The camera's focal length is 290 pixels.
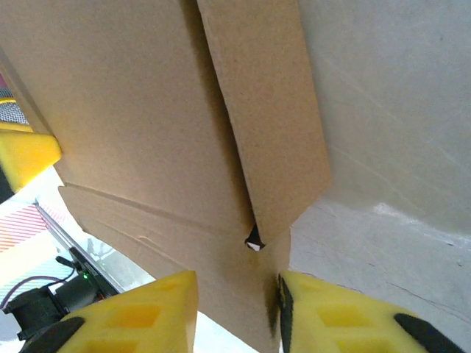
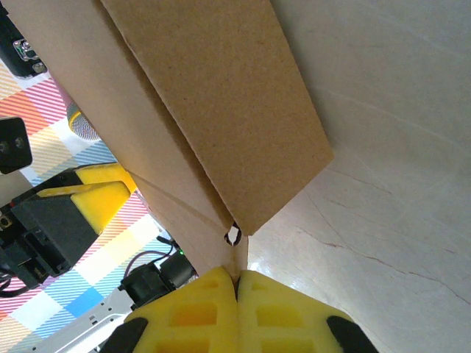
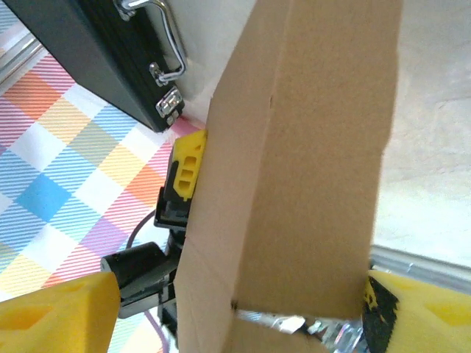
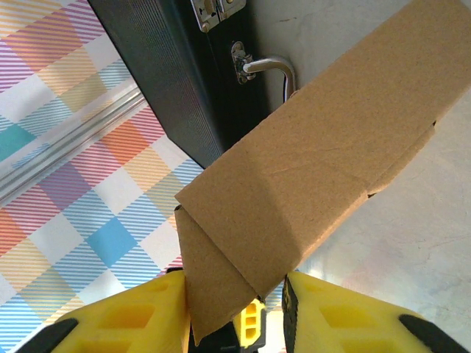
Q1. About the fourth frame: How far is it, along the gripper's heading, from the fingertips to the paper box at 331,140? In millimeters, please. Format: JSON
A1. {"answer_mm": 29}

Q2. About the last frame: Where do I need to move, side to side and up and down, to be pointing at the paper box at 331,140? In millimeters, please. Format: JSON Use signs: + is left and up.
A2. {"left_mm": -33, "up_mm": 40}

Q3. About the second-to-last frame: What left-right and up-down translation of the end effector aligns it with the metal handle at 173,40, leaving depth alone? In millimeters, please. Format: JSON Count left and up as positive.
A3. {"left_mm": 63, "up_mm": 68}

